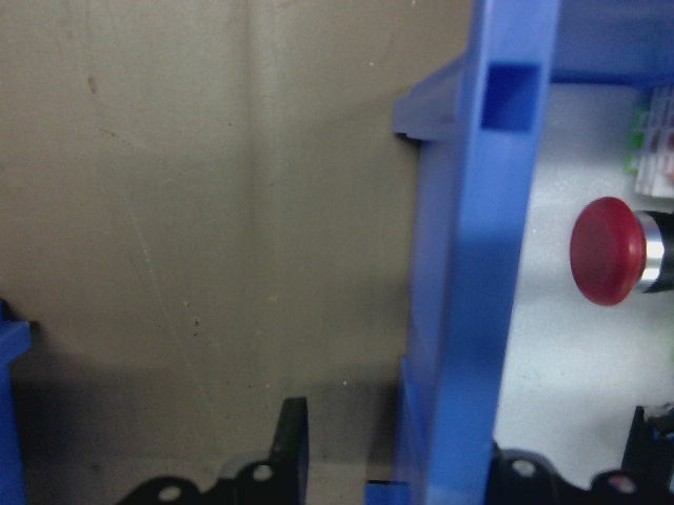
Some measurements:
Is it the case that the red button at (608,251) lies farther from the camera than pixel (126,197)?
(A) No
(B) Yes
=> (A)
